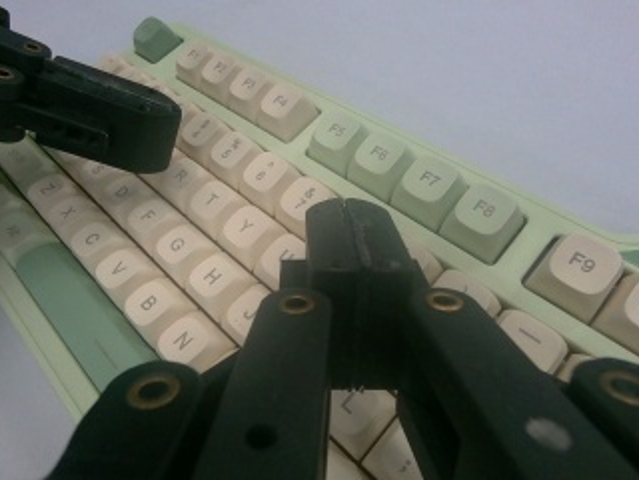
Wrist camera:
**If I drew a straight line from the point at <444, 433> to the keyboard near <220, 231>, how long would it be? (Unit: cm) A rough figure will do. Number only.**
10

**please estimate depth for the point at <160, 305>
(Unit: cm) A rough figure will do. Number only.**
13

